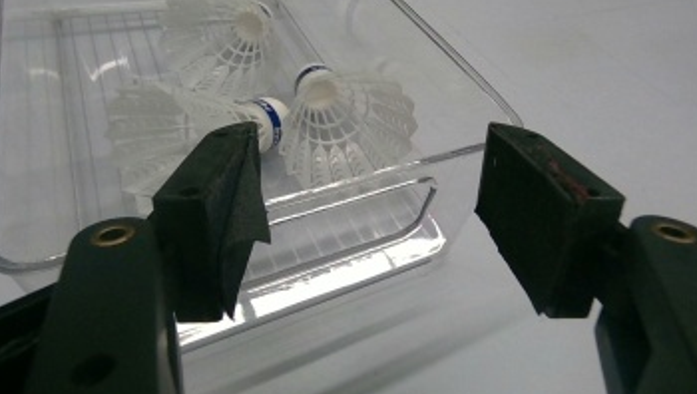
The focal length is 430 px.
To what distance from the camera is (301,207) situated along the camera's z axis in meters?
0.112

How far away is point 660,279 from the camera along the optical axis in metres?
0.062

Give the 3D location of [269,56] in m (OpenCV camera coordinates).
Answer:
(-0.049, -0.089, 0.269)

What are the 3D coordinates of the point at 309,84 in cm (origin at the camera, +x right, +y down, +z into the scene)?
(-2.0, -5.9, 22.3)

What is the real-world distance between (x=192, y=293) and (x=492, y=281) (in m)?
0.150

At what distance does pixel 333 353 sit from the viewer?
163mm

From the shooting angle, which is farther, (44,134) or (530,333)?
(44,134)

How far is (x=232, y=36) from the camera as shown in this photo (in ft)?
0.845

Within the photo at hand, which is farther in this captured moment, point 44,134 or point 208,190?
point 44,134

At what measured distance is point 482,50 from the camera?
0.333 meters

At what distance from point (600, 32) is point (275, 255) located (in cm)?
37.4

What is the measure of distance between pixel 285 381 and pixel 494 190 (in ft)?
0.332

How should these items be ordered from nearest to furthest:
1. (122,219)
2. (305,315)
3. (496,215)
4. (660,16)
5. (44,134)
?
(122,219) < (496,215) < (305,315) < (44,134) < (660,16)

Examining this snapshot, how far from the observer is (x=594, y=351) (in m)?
0.182

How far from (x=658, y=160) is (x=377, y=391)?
0.799ft

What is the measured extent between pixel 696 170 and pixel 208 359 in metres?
0.311

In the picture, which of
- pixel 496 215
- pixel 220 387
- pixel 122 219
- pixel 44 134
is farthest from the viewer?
pixel 44 134

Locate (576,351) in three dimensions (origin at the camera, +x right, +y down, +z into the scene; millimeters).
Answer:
(95, 64, 180)

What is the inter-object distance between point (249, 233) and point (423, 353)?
4.06 inches

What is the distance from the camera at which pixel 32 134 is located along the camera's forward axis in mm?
211

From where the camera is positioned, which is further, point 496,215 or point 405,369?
point 405,369

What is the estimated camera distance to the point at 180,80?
0.238 meters

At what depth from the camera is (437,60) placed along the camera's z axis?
7.23 inches
